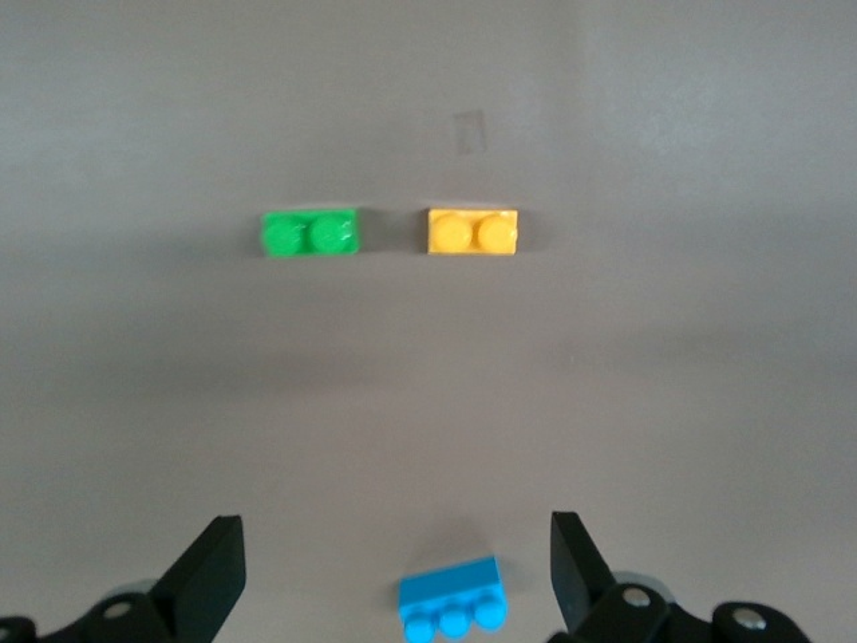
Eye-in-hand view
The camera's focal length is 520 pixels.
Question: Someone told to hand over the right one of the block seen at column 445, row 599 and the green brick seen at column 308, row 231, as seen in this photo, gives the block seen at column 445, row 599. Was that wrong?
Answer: no

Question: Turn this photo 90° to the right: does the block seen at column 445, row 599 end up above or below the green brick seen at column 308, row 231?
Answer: below

